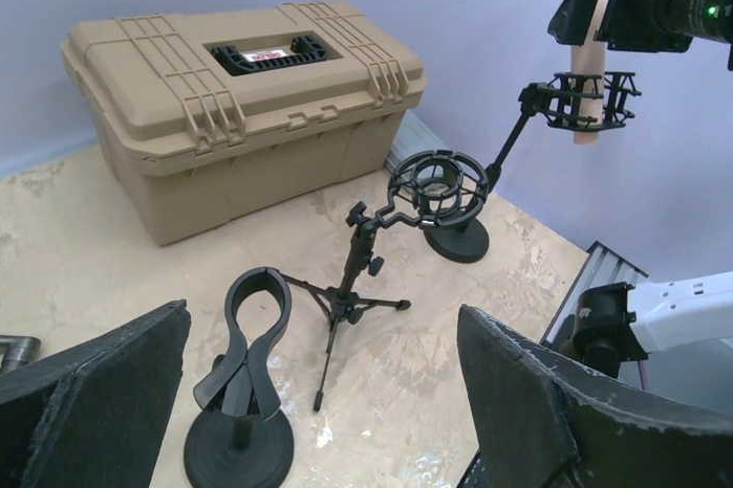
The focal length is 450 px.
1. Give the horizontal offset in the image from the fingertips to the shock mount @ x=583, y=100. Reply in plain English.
25.6 centimeters right, approximately.
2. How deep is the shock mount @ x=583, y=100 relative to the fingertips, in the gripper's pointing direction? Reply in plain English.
Approximately 34.1 centimeters.
